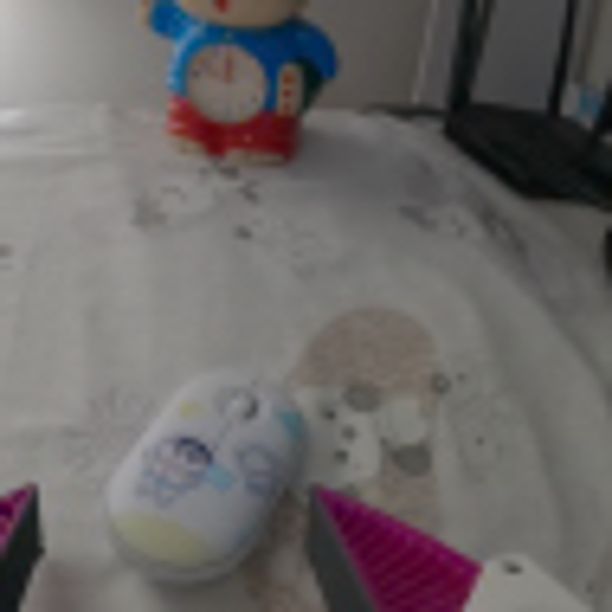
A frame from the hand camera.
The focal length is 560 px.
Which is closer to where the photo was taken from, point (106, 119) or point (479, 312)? Looks like point (479, 312).
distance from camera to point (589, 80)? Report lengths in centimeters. Somewhere near 81.2 cm.
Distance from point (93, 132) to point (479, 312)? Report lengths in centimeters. My estimate is 34.3 cm.
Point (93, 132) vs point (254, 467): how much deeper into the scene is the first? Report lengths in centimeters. by 23.4 cm
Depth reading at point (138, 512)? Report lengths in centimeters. About 18.4 cm from the camera.
